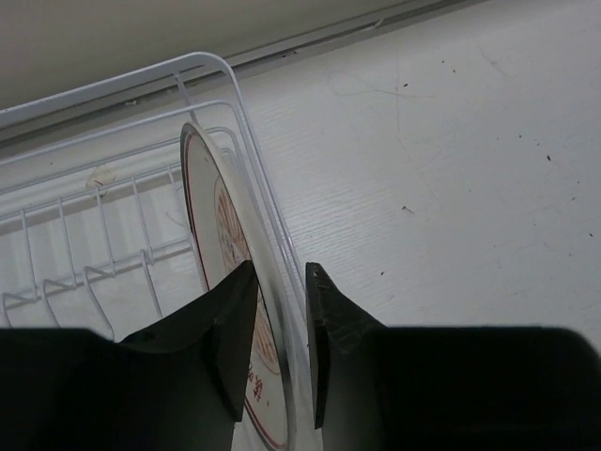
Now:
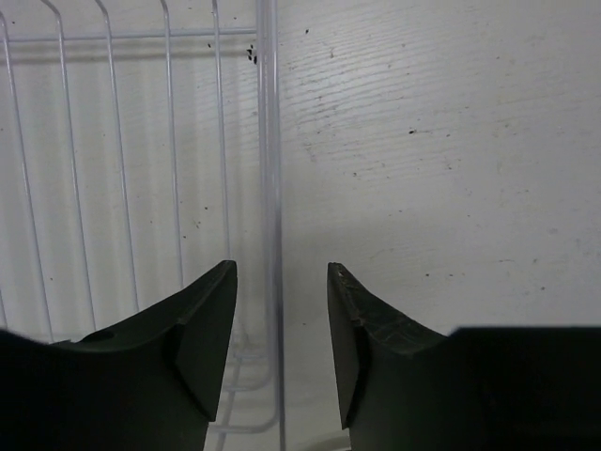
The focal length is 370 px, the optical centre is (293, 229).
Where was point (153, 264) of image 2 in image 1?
out of view
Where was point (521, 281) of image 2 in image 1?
out of view
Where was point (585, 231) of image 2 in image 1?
out of view
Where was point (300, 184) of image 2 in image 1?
out of view
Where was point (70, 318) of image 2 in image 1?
out of view
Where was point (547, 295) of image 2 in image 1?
out of view
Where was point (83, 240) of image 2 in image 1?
out of view
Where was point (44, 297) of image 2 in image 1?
out of view
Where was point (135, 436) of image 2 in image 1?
on the gripper
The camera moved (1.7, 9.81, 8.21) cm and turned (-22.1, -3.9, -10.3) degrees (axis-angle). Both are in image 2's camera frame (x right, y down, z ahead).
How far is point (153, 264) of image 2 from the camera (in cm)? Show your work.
Match in image 1: out of view, so can't triangulate
Depth ≈ 25.1 cm
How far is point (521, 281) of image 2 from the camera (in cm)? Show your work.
Match in image 1: out of view, so can't triangulate
Depth ≈ 24.2 cm
